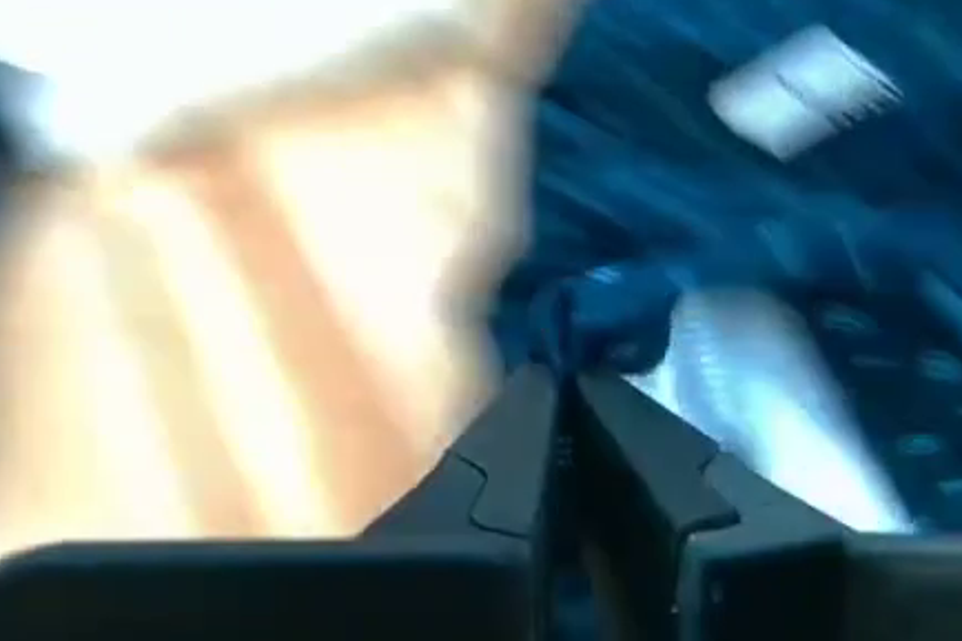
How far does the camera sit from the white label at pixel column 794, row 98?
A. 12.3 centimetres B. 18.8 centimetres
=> B.
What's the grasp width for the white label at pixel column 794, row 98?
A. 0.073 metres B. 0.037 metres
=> B.
